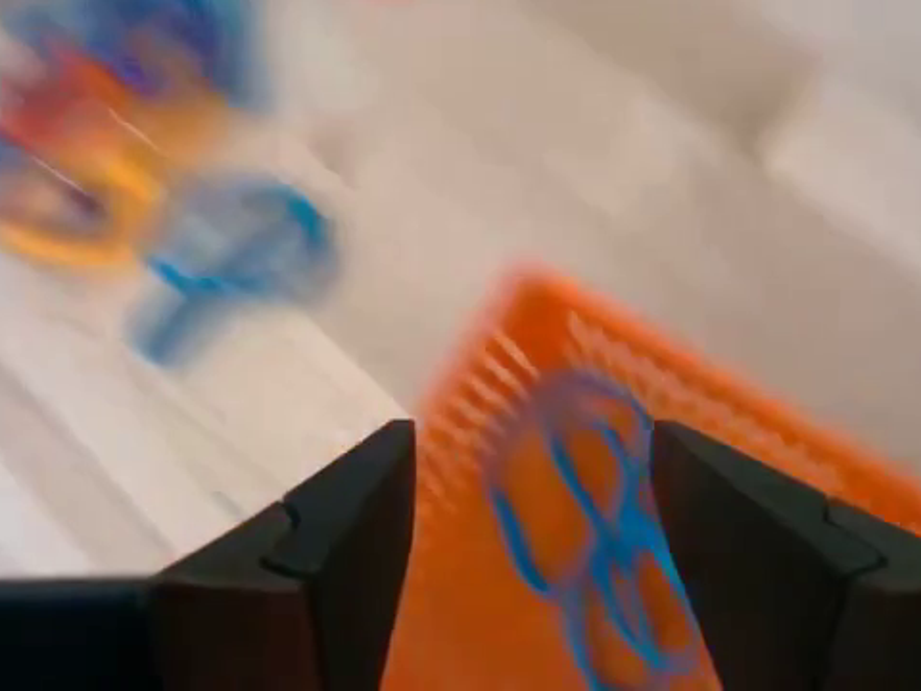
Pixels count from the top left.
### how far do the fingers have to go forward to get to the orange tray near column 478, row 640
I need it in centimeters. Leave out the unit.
5.9

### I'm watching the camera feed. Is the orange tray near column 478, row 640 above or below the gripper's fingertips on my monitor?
below

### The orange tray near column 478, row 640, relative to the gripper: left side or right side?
left

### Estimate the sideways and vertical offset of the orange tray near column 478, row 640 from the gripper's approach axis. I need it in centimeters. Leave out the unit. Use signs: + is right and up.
(-1.2, -10.6)

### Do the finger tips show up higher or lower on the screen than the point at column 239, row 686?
higher

